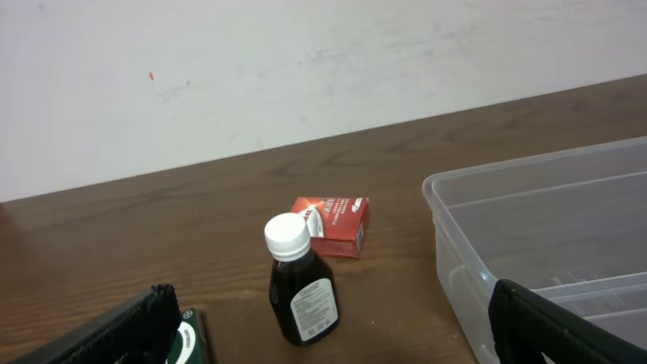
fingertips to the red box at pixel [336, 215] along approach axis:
9.0 inches
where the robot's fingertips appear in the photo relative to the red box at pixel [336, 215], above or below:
below
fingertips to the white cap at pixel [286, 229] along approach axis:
4.5 inches
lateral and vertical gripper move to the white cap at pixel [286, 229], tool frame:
left by 1.0 inches; down by 2.1 inches
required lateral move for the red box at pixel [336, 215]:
right
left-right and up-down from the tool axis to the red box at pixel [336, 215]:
right by 0.4 inches; down by 4.5 inches
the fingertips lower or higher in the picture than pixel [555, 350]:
higher
